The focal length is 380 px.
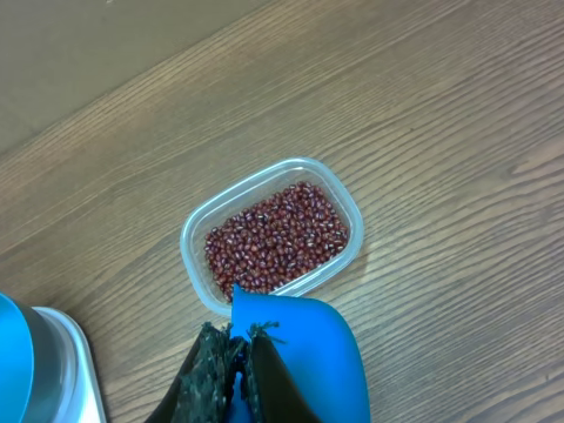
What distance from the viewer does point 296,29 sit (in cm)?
52.0

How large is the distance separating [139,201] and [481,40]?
0.453 metres

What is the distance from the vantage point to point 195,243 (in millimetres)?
366

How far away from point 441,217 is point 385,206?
0.054 m

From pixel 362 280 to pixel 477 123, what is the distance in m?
0.213

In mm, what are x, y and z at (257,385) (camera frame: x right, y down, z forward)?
(-4, 29, 64)

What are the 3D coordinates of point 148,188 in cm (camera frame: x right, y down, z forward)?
(-16.8, -2.9, 46.6)

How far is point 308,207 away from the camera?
37.8 centimetres

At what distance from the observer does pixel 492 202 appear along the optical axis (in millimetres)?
399

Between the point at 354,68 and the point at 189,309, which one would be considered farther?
the point at 354,68

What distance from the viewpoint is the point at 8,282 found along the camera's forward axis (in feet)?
1.469

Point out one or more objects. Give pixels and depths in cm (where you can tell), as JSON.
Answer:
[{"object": "blue scoop", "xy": [301, 351]}, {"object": "beans", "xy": [276, 239], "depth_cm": 36.8}, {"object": "scale", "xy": [73, 364], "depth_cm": 36.5}]

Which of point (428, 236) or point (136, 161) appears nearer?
point (428, 236)

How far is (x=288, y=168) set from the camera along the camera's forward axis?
37.0 cm

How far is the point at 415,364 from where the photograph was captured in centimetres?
35.7

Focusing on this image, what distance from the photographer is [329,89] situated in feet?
1.562

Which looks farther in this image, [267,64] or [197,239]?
[267,64]

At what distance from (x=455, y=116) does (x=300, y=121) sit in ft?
0.561
